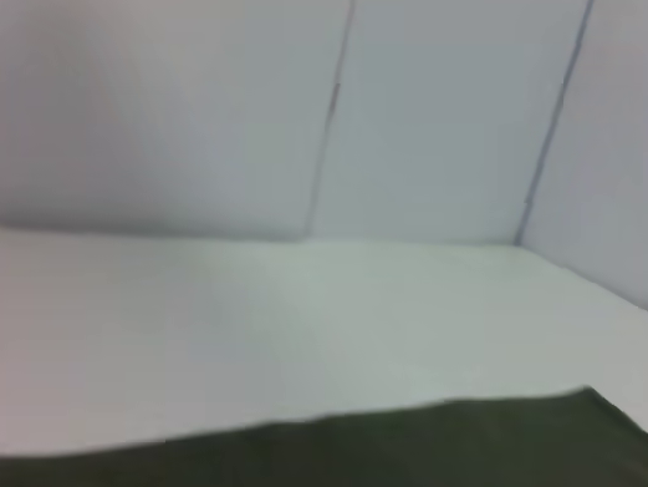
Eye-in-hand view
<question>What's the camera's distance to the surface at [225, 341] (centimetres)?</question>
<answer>Its depth is about 63.2cm.</answer>
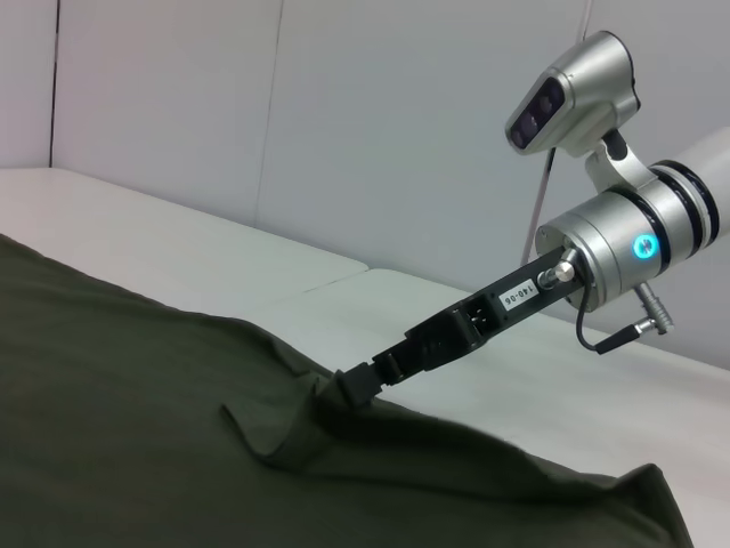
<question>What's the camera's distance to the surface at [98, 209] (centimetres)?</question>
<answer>Its depth is about 92.4cm.</answer>
